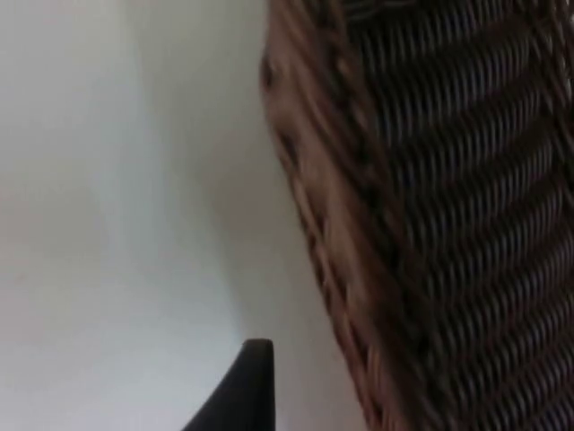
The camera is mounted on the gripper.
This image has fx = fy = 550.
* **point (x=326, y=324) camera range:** 8.3 in
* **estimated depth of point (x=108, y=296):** 6.7 in
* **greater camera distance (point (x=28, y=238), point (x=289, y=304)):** point (x=289, y=304)
